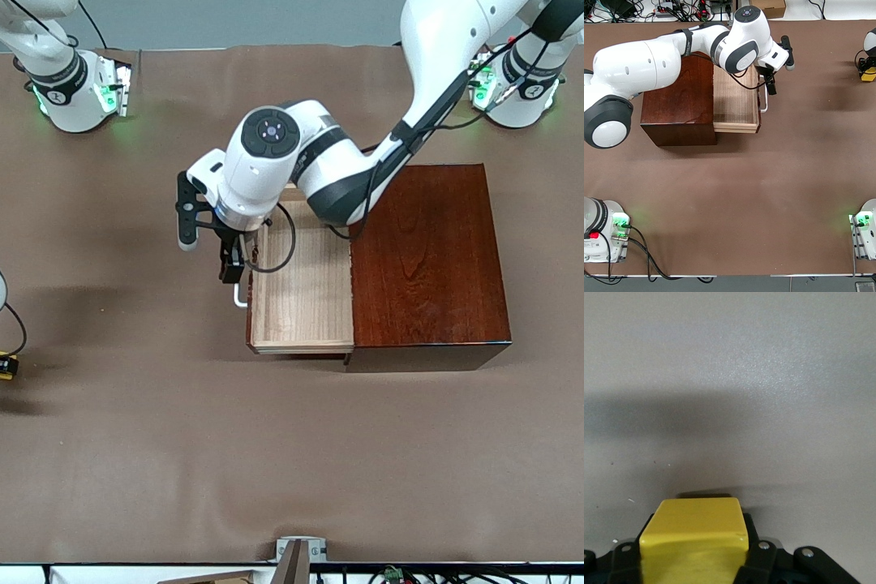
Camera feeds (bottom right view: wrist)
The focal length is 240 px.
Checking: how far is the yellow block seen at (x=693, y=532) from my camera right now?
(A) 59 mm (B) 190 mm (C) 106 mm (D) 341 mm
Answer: C
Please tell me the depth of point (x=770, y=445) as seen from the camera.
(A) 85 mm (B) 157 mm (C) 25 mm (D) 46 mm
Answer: B
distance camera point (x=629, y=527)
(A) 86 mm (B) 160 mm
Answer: B
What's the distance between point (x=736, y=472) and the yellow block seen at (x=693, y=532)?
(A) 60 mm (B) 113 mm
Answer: A
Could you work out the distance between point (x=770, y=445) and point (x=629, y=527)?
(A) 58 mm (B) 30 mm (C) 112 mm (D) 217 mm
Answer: C
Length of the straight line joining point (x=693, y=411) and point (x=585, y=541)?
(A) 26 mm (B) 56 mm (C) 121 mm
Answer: C
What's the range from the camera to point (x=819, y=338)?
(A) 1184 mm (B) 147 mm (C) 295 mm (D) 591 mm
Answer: B
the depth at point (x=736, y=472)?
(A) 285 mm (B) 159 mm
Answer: B
